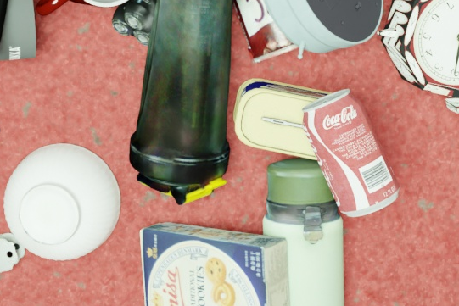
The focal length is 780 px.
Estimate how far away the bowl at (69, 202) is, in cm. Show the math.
Endpoints: (3, 201), (121, 201)
Real size ≈ 11.6 cm
Size in the image = 121 - 3 = 118 px
Distance = focal length * real size / size in the image = 780 * 11.6 / 118 = 76.7 cm
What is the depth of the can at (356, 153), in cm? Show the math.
Endpoints: (322, 96), (374, 211)
Real size ≈ 10.5 cm
Size in the image = sqrt((374 - 322)^2 + (211 - 96)^2) = 126 px
Distance = focal length * real size / size in the image = 780 * 10.5 / 126 = 65.0 cm
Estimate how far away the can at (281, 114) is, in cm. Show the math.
Endpoints: (244, 82), (315, 159)
Real size ≈ 9.7 cm
Size in the image = sqrt((315 - 244)^2 + (159 - 82)^2) = 105 px
Distance = focal length * real size / size in the image = 780 * 9.7 / 105 = 72.1 cm
